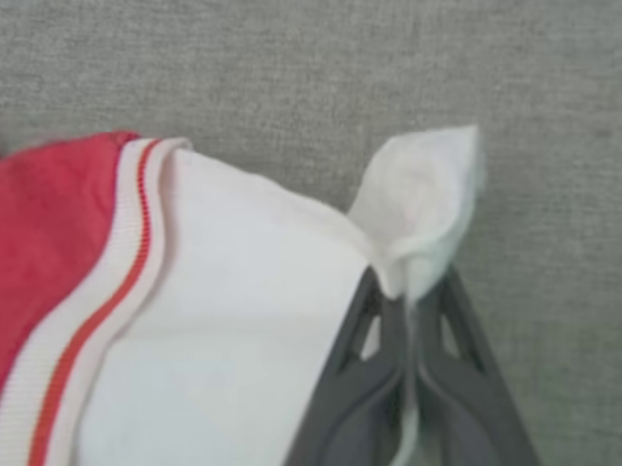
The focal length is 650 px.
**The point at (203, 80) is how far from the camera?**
17 cm

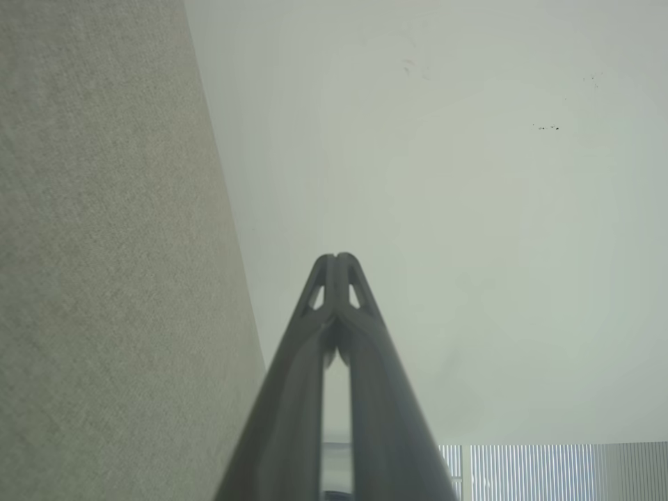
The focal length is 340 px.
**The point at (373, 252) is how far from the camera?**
74 cm

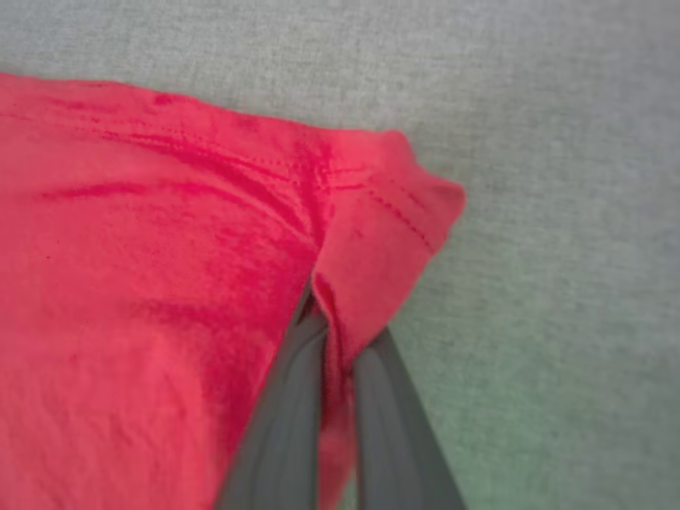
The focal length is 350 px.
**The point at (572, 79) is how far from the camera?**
11 cm

